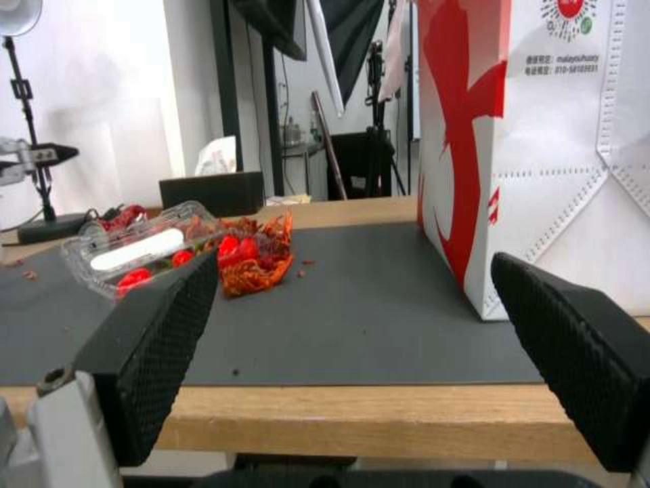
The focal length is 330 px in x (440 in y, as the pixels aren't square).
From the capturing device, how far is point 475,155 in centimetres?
28.2

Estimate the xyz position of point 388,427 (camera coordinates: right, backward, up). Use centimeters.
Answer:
(3.8, -19.8, -8.1)

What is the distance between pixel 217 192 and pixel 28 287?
14.91 inches

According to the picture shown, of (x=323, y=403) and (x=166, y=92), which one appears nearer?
(x=323, y=403)

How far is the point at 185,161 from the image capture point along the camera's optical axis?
0.897 metres

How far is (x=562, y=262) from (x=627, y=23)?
137 mm

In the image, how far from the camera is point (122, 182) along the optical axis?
0.879 metres

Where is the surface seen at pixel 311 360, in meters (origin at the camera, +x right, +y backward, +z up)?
(-0.011, -0.260, -0.067)

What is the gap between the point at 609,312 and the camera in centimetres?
8.2

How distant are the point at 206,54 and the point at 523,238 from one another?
3.320ft

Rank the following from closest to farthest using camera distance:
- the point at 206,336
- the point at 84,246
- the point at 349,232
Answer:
the point at 206,336, the point at 84,246, the point at 349,232

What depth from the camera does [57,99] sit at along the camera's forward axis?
34.99 inches

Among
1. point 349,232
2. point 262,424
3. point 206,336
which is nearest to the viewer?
point 262,424

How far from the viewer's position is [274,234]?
499 mm

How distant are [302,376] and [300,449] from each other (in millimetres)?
43

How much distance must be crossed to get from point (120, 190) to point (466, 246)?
941 millimetres

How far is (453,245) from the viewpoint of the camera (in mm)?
338

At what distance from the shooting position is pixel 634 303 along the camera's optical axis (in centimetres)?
26.7

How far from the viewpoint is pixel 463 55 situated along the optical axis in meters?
0.291

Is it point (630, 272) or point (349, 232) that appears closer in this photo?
point (630, 272)

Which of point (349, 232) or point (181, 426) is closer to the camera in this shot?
point (181, 426)

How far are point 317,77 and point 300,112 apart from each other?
0.825 ft

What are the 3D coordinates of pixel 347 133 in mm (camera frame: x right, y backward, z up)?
(176, -2802, 726)
